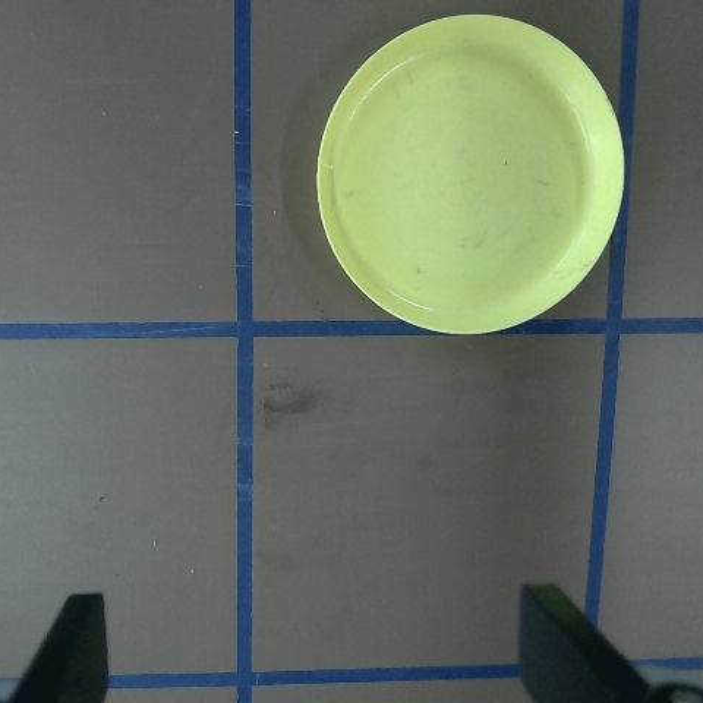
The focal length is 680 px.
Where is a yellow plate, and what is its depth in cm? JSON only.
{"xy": [473, 160], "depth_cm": 41.6}
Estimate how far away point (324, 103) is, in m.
0.410
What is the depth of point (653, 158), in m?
0.423
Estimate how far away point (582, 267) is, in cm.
41.4
